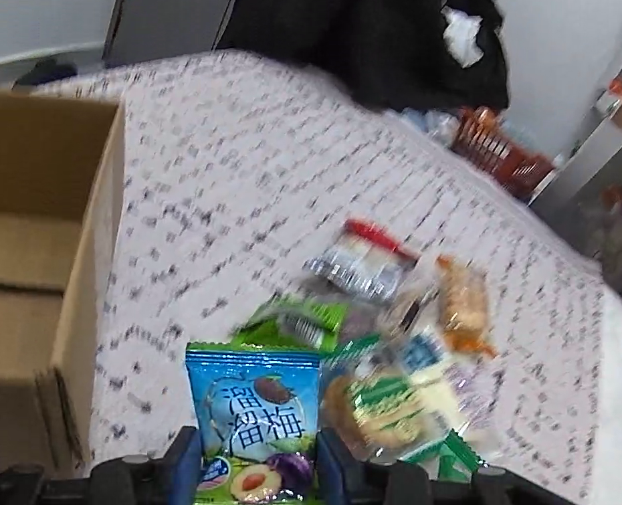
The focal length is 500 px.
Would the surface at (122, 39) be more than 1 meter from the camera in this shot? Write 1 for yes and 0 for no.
1
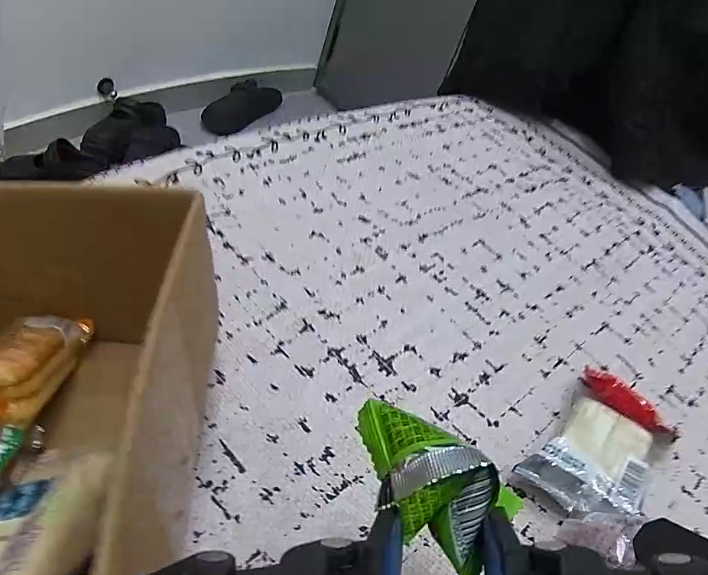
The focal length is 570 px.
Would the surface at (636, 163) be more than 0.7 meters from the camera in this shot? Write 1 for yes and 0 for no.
0
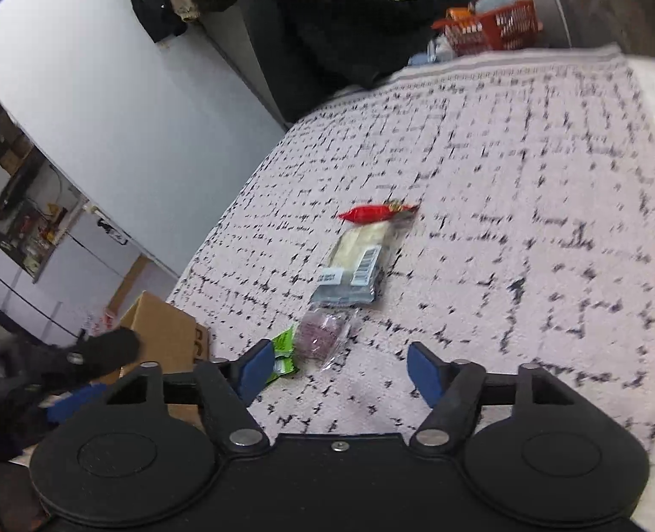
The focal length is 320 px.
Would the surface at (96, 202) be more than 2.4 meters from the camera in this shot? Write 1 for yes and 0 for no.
0
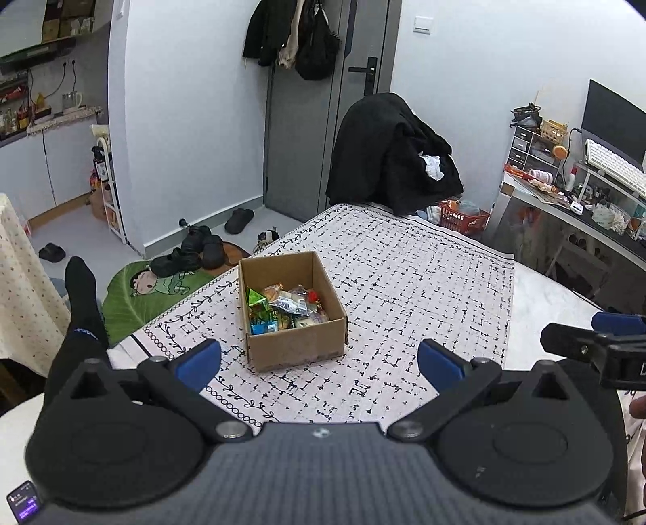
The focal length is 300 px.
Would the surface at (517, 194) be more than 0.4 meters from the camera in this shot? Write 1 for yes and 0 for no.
1
